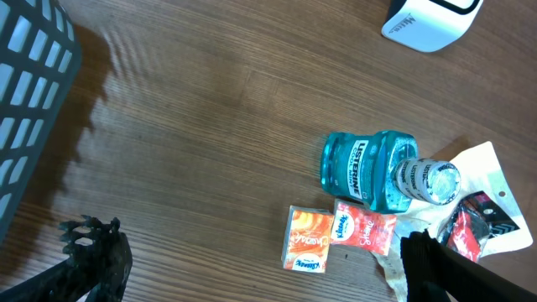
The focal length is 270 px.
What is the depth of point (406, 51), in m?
0.371
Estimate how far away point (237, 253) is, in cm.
33.6
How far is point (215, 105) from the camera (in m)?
0.323
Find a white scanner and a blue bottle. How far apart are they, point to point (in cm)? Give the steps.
White scanner: at (428, 23), depth ≈ 31.8 cm
Blue bottle: at (373, 171), depth ≈ 23.6 cm
Difference in the image plane ≈ 19.4 cm
Depth difference = 31.8 - 23.6 = 8.2 cm
Distance = √(difference in the image plane² + depth difference²) = √(19.4² + 8.2²) = 21.1 cm
